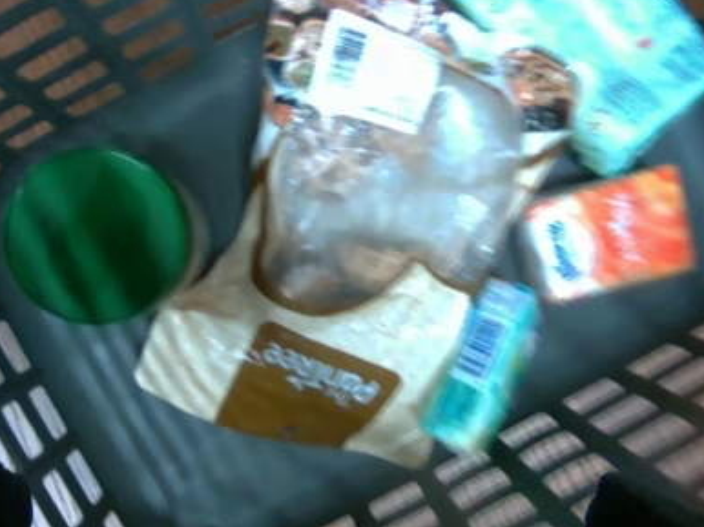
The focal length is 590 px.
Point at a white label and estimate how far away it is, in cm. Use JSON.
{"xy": [376, 72], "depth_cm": 25.2}
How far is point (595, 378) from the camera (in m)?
0.31
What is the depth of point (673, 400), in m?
0.26
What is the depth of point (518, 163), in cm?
26.8
